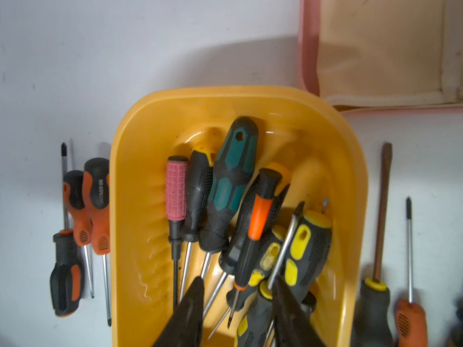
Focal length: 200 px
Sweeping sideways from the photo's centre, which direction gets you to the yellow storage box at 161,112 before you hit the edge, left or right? Left.
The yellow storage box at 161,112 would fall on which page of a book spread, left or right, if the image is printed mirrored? Right.
